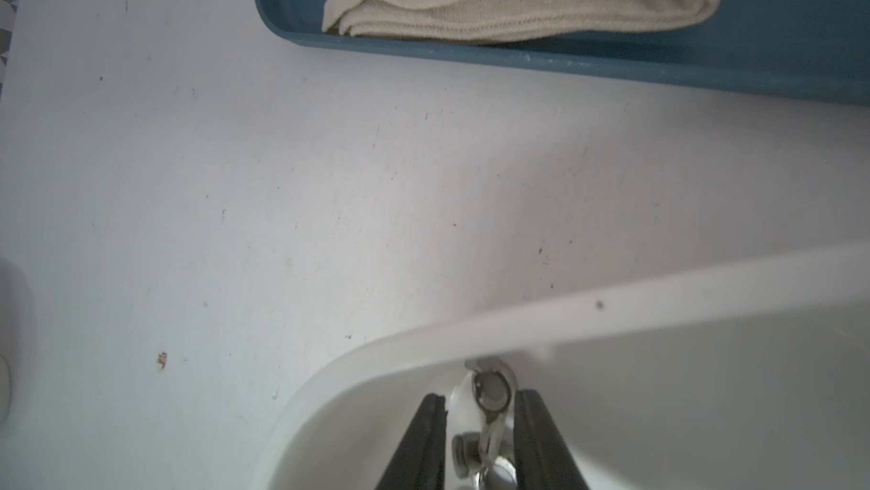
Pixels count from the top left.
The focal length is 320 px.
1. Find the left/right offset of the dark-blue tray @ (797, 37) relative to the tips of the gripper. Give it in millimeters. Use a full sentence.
The lateral shift required before the jaws line up with the dark-blue tray @ (797, 37) is 87 mm to the right.
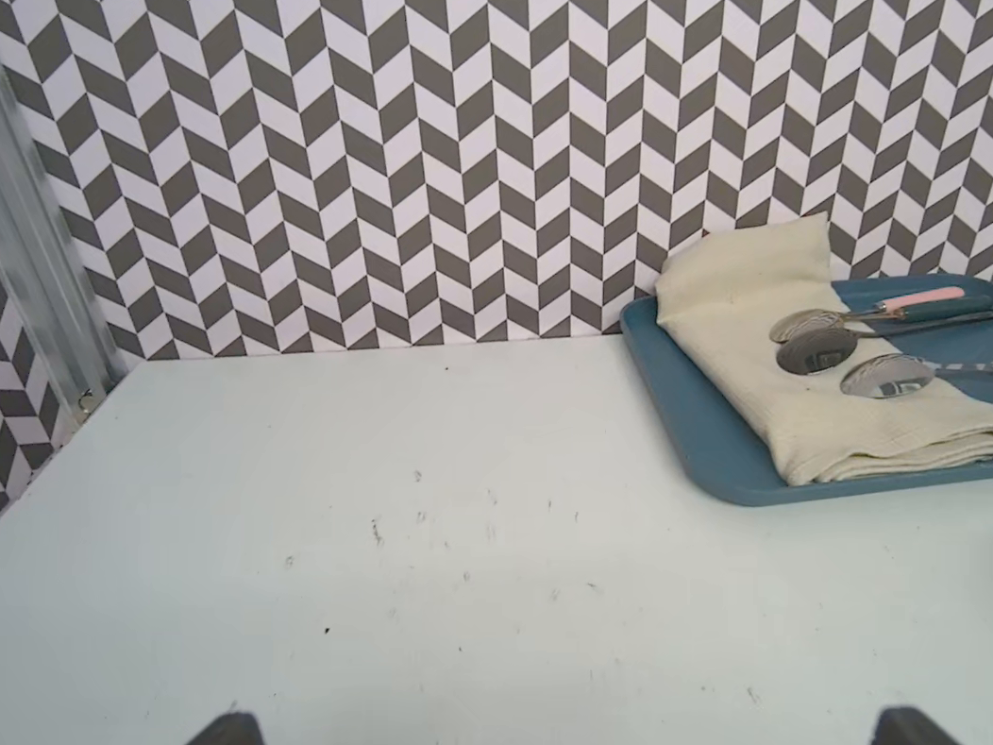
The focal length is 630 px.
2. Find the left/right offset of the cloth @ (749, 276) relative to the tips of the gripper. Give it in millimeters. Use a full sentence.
The lateral shift required before the jaws line up with the cloth @ (749, 276) is 178 mm to the right.
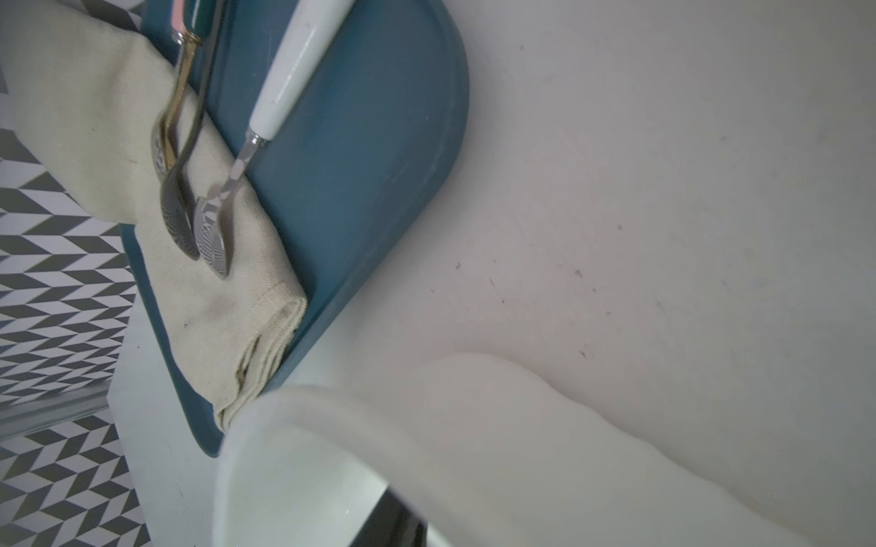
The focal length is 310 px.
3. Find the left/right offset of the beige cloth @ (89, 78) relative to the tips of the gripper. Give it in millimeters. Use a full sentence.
The lateral shift required before the jaws line up with the beige cloth @ (89, 78) is 216 mm to the left.
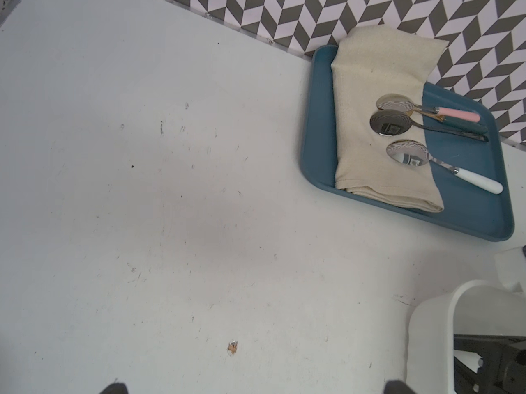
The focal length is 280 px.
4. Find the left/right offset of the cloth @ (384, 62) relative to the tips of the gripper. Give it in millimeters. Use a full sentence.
The lateral shift required before the jaws line up with the cloth @ (384, 62) is 215 mm to the right.
